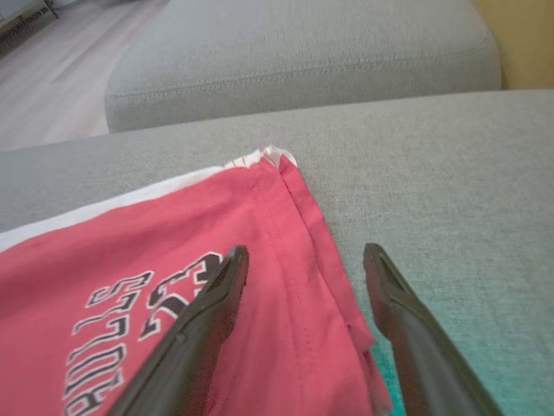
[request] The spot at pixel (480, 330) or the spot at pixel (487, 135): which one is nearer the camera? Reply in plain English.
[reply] That would be the spot at pixel (480, 330).
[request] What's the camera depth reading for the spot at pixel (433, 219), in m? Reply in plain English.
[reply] I'd estimate 0.134 meters.
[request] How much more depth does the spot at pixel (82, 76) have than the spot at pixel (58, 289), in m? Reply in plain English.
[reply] Looks like 1.464 meters.
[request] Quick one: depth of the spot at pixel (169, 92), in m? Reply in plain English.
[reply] That's 0.405 meters.
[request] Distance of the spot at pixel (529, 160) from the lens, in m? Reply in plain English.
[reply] Looks like 0.151 meters.
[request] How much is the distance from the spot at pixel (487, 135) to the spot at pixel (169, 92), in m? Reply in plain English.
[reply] Best guess: 0.376 meters.
